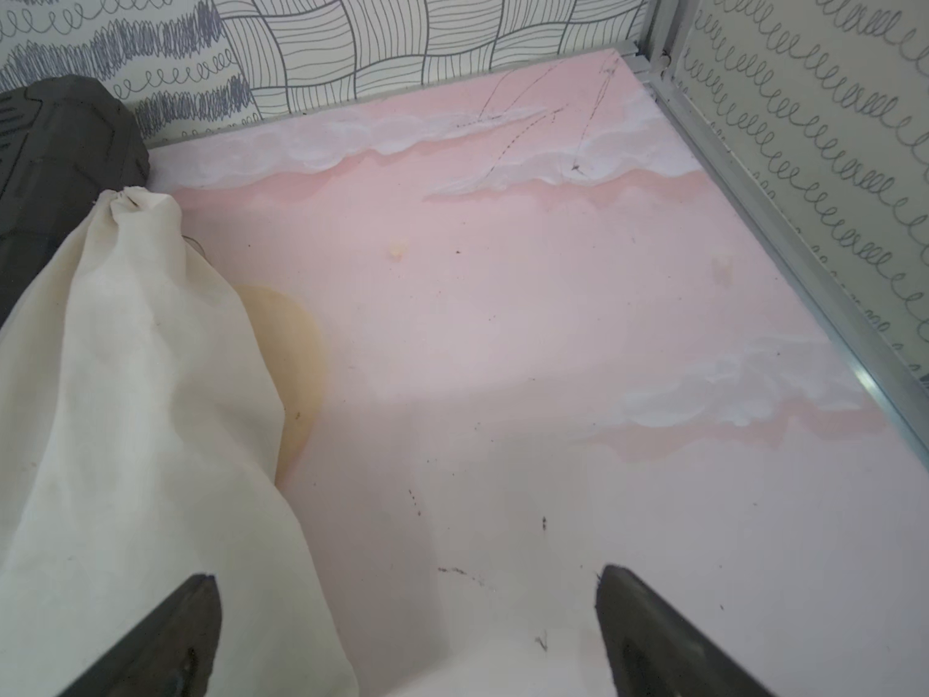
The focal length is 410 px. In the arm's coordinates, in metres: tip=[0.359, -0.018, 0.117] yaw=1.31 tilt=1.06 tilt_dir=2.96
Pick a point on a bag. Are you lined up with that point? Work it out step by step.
Bag: at (107, 415)
Where the gripper would land if lowered vertically: (436, 623)
Gap right in the picture ~ -0.094 m
Gap up in the picture ~ 0.046 m
Picture right, in the arm's axes = (cos(yaw), sin(yaw)) = (cos(1.31), sin(1.31)) = (0.258, 0.966)
Picture up, in the arm's axes = (-sin(yaw), cos(yaw)) = (-0.966, 0.258)
Move = gap right * picture right + gap up * picture up = -0.094 * (0.258, 0.966) + 0.046 * (-0.966, 0.258) = (-0.069, -0.079) m
Target = tip + move = (0.359, -0.018) + (-0.069, -0.079) = (0.290, -0.097) m
Distance to move = sqrt((-0.069)**2 + (-0.079)**2) = 0.105 m
Lined up (within 0.02 m)? 0.105 >= 0.02, so no
